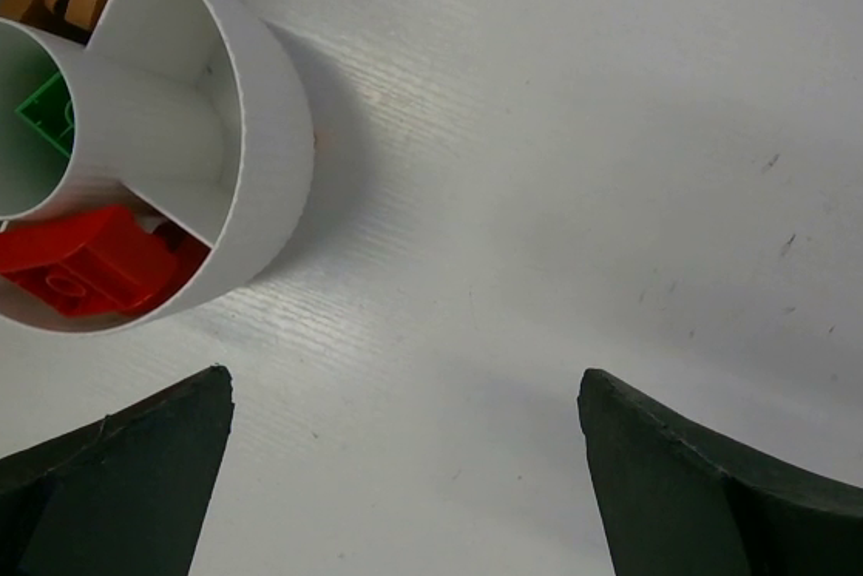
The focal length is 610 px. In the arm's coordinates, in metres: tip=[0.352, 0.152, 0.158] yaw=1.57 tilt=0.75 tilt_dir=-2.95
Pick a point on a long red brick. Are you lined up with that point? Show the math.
Long red brick: pixel (73, 264)
Where the gripper would land if lowered vertically: (469, 301)
Error right in the picture ≈ -0.116 m
Error up in the picture ≈ 0.025 m
Picture right, in the arm's axes = (cos(yaw), sin(yaw)) = (cos(1.57), sin(1.57)) = (0.001, 1.000)
Picture up, in the arm's axes = (-sin(yaw), cos(yaw)) = (-1.000, 0.001)
Move = error right * picture right + error up * picture up = -0.116 * (0.001, 1.000) + 0.025 * (-1.000, 0.001) = (-0.025, -0.116) m
Target = tip + move = (0.352, 0.152) + (-0.025, -0.116) = (0.327, 0.036) m
Length of the move = sqrt((-0.025)^2 + (-0.116)^2) = 0.119 m
Lined up (within 0.02 m)? 0.119 >= 0.02, so no
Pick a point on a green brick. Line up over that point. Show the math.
Green brick: pixel (50, 108)
Where the gripper would land if lowered vertically: (469, 301)
Error right in the picture ≈ -0.145 m
Error up in the picture ≈ 0.080 m
Picture right, in the arm's axes = (cos(yaw), sin(yaw)) = (cos(1.57), sin(1.57)) = (0.001, 1.000)
Picture up, in the arm's axes = (-sin(yaw), cos(yaw)) = (-1.000, 0.001)
Move = error right * picture right + error up * picture up = -0.145 * (0.001, 1.000) + 0.080 * (-1.000, 0.001) = (-0.080, -0.145) m
Target = tip + move = (0.352, 0.152) + (-0.080, -0.145) = (0.272, 0.007) m
Length of the move = sqrt((-0.080)^2 + (-0.145)^2) = 0.166 m
Lined up before the move (within 0.02 m)? 0.166 >= 0.02, so no
